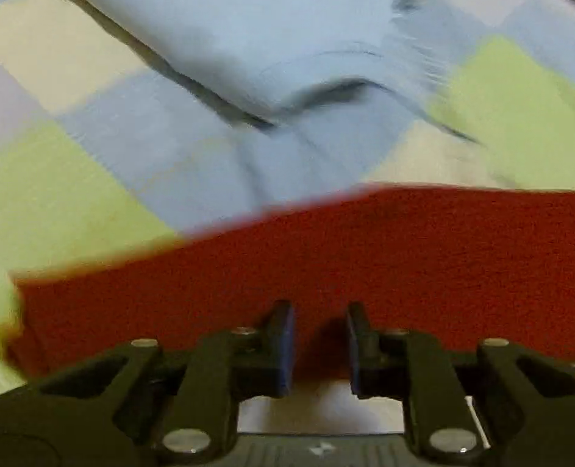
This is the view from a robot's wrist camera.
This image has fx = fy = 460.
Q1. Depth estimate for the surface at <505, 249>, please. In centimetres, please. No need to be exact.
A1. 20 cm

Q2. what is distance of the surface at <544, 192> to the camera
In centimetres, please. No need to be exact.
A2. 23 cm

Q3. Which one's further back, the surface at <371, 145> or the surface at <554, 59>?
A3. the surface at <554, 59>

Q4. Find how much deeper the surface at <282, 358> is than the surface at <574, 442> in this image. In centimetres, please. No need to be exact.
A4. 5 cm

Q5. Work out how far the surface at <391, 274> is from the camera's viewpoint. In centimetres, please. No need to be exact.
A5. 19 cm

